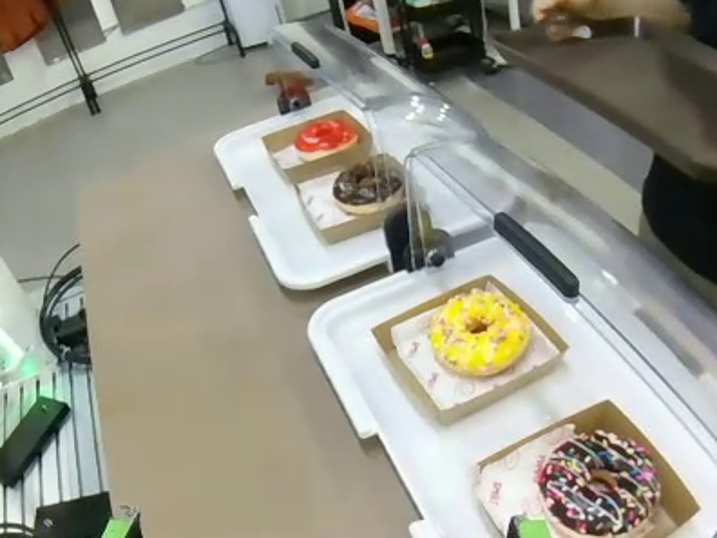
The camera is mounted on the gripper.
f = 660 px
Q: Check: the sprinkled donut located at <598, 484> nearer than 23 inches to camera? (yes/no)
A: yes
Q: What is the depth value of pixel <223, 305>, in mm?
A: 756 millimeters
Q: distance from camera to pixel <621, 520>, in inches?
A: 16.7 inches
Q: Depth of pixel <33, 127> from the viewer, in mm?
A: 3768 millimeters
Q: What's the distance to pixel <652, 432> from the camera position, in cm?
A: 51.8 centimeters
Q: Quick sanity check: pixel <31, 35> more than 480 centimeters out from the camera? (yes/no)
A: no
